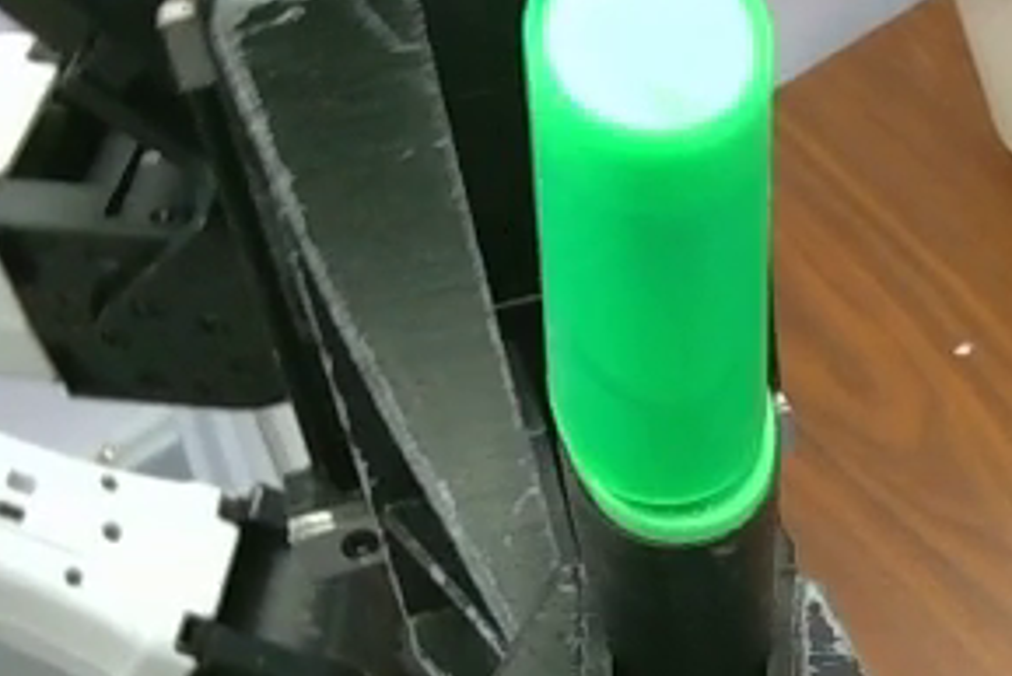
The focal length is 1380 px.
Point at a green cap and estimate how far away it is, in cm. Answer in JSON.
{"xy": [649, 29], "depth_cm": 8.2}
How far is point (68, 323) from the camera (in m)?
0.288
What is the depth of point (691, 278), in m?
0.088
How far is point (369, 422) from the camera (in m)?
0.155
